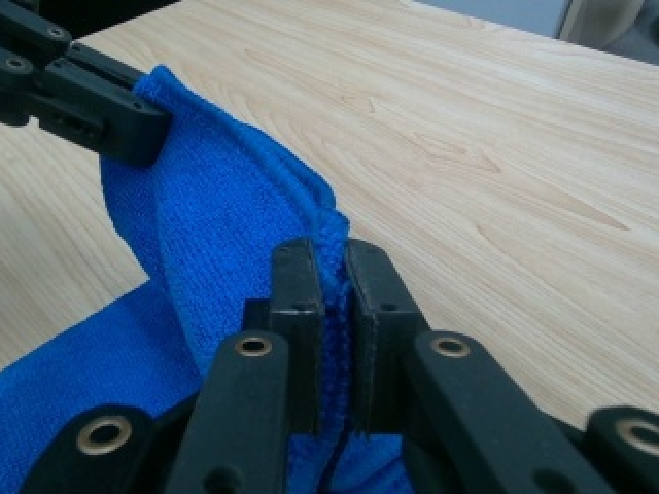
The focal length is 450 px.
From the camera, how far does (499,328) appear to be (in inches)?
8.17

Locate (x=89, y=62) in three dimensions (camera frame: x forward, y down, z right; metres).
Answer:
(0.147, -0.064, -0.083)

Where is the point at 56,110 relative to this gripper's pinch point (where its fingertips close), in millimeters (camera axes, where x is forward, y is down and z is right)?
(21, -50, -84)

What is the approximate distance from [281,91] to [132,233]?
22.6cm

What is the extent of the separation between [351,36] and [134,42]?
0.213 meters

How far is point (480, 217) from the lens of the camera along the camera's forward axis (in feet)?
0.836

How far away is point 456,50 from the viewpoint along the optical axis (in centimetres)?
39.0

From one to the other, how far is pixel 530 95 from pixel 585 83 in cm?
4.7

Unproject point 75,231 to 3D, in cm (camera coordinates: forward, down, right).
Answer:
(25.0, -0.9, -15.0)

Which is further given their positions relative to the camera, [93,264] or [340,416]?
[93,264]

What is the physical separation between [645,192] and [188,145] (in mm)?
254

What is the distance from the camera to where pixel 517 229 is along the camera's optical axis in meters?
0.248

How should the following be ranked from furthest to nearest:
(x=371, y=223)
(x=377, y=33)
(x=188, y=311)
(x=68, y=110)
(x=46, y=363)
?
(x=377, y=33), (x=371, y=223), (x=46, y=363), (x=68, y=110), (x=188, y=311)

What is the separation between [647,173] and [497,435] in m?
0.286

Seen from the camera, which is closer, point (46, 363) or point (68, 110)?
point (68, 110)

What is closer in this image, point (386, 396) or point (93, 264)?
point (386, 396)

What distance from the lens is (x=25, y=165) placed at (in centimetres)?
29.4

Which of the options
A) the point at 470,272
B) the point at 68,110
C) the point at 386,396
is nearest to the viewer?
the point at 386,396

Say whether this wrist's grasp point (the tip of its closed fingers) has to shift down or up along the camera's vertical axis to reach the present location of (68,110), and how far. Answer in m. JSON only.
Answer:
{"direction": "up", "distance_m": 0.050}

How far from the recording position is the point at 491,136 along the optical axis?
1.003ft

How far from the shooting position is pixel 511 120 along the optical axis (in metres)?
0.317

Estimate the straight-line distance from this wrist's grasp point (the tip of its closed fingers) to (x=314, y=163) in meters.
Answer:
0.185

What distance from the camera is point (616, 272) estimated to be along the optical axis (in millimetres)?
229

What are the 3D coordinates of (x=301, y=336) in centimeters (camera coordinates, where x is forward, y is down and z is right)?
(7.2, 1.4, -0.5)

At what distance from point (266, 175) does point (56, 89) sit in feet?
0.253

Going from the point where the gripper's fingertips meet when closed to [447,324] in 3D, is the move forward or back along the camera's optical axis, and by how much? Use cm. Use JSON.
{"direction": "forward", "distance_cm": 9.6}

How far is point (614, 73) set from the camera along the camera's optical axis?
1.171ft
